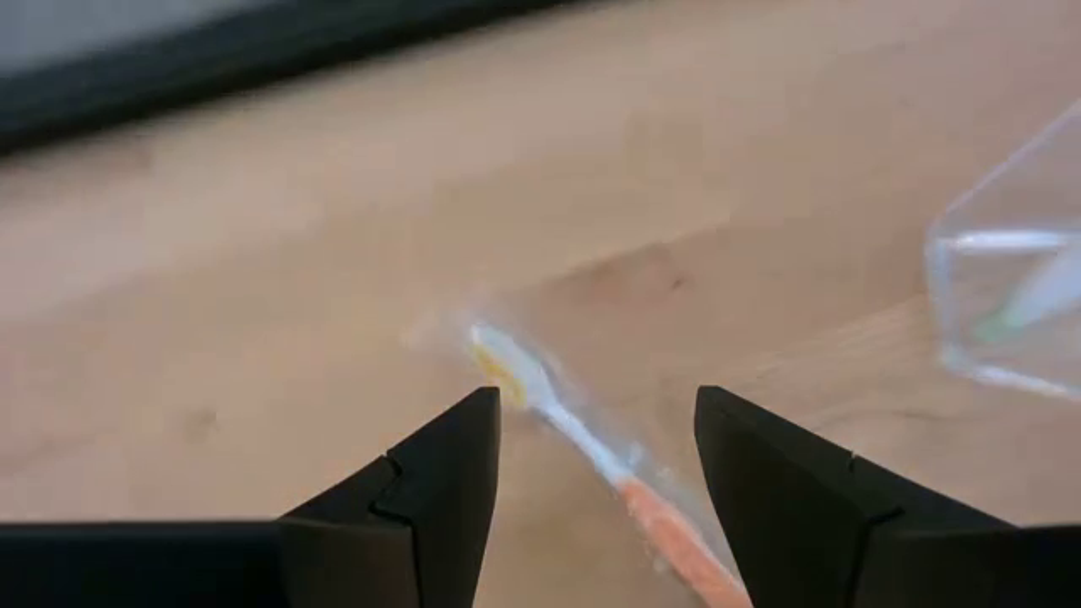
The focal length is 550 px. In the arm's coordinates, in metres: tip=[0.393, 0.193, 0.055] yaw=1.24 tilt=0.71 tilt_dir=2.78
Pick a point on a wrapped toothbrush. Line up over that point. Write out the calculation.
Wrapped toothbrush: at (581, 448)
Where the gripper would land: (573, 443)
Offset right in the picture ≈ 0.003 m
Offset up in the picture ≈ -0.002 m
Picture right, in the arm's axes = (cos(yaw), sin(yaw)) = (cos(1.24), sin(1.24)) = (0.325, 0.946)
Picture up, in the arm's axes = (-sin(yaw), cos(yaw)) = (-0.946, 0.325)
Move = offset right × picture right + offset up × picture up = 0.003 × (0.325, 0.946) + (-0.002) × (-0.946, 0.325) = (0.003, 0.002) m
Target = tip + move = (0.393, 0.193) + (0.003, 0.002) = (0.396, 0.195) m
Distance to move = √(0.003² + 0.002²) = 0.004 m
Lined up before moving (within 0.02 m)? 0.004 < 0.02, so yes
